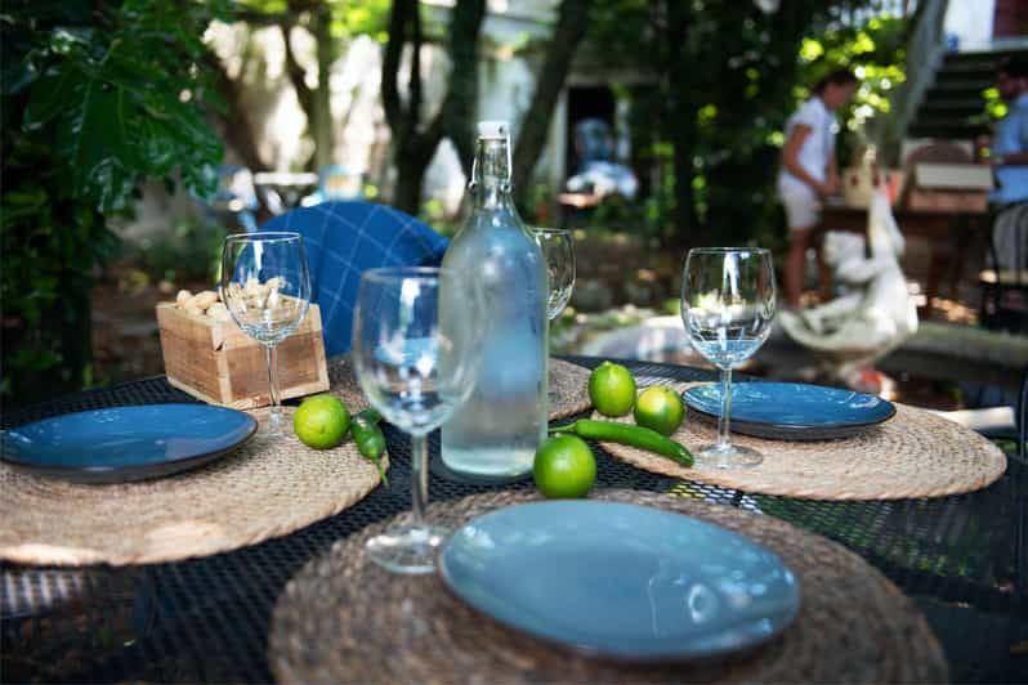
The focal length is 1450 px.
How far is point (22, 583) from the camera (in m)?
1.050
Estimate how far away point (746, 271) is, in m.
1.276
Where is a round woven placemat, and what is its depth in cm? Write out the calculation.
Position in the image: (845, 460)
Edge pixels: (606, 448), (1004, 460)
Apparent size = √((1004 - 606)² + (460 - 448)²) = 398 px
True size ≈ 34.9 cm
Depth = focal length × true size / apparent size = 1450 × 34.9 / 398 = 127.1 cm
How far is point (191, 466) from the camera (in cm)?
120.3
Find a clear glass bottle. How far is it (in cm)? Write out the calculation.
Position in the image: (505, 325)
Edge pixels: (495, 121), (500, 477)
Apparent size = √((500 - 495)² + (477 - 121)²) = 356 px
True size ≈ 30.1 cm
Depth = focal length × true size / apparent size = 1450 × 30.1 / 356 = 122.6 cm
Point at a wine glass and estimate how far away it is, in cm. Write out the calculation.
Position in the image: (414, 384)
Edge pixels: (411, 572), (416, 268)
Apparent size = √((416 - 411)² + (572 - 268)²) = 304 px
True size ≈ 21.4 cm
Depth = focal length × true size / apparent size = 1450 × 21.4 / 304 = 102.1 cm
